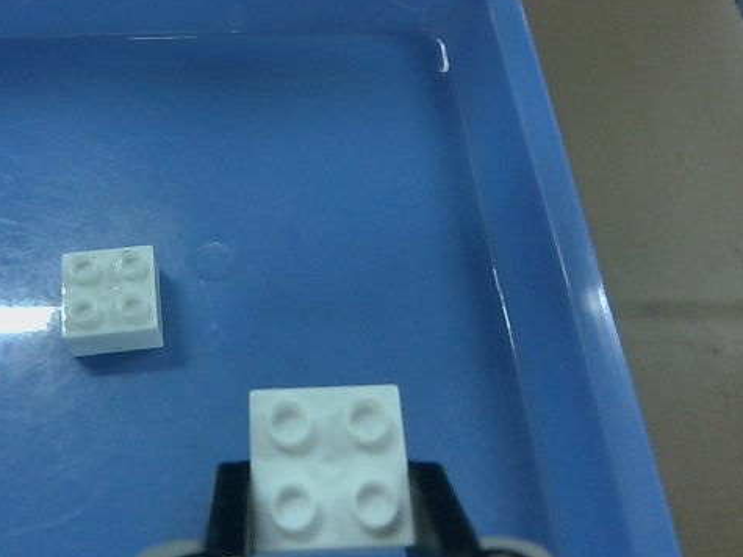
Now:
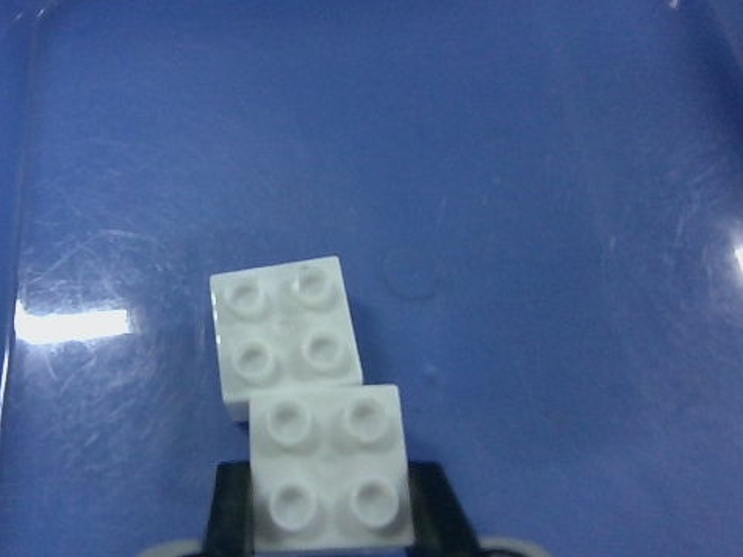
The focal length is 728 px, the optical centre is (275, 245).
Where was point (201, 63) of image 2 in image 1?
[81, 99]
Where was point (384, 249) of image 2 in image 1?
[196, 243]
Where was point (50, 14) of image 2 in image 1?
out of view
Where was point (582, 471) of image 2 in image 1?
hidden
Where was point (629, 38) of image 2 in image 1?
[394, 104]
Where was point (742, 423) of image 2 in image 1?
[417, 371]
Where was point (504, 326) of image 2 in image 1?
[270, 300]
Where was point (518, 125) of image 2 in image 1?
[305, 162]
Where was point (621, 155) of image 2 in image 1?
[372, 187]
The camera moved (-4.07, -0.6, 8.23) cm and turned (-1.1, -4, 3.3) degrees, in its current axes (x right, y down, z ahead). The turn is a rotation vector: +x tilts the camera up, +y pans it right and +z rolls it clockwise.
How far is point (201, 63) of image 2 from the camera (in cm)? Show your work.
Match in image 1: (81, 99)
Lens distortion: small
Corrected for the turn = (81, 99) rotated by (1.1, 4, -3.3) degrees = (126, 97)
Disparity in x = 126 - 201 = -75 px
Pixels from centre = 126 - 275 = -149 px
Depth = (focal length * move right - pixels from centre * move ahead) / disparity = (728 * (-4.07) - (-149) * 8.23) / (-75) = (-2962.96 - (-1226.27)) / (-75) = -1736.69 / (-75) = 23.2 cm
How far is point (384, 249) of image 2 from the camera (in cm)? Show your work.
Match in image 1: (196, 243)
Lens distortion: small
Corrected for the turn = (196, 243) rotated by (1.1, 4, -3.3) degrees = (247, 232)
Disparity in x = 247 - 384 = -137 px
Pixels from centre = 247 - 275 = -28 px
Depth = (focal length * move right - pixels from centre * move ahead) / disparity = (728 * (-4.07) - (-28) * 8.23) / (-137) = (-2962.96 - (-230.44)) / (-137) = -2732.52 / (-137) = 19.9 cm
